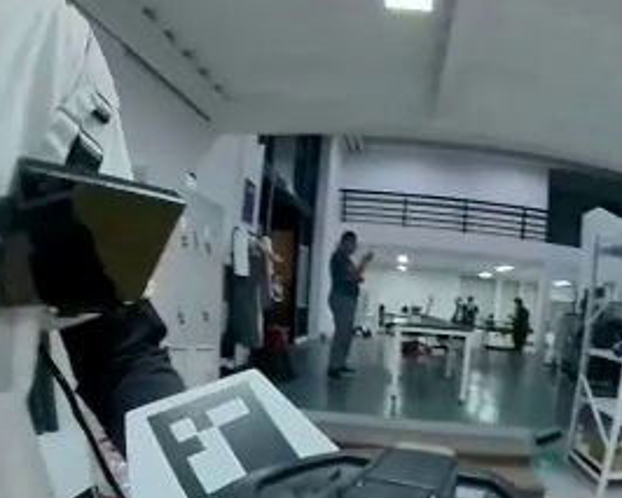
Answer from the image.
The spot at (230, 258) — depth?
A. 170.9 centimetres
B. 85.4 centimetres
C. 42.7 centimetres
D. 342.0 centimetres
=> D
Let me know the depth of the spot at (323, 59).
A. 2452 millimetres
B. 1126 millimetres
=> A
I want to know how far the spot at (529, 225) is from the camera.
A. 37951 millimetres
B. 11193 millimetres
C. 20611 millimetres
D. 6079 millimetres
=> D
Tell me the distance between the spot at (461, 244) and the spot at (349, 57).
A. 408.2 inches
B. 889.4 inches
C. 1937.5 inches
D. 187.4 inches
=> D
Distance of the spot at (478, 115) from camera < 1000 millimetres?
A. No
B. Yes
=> A
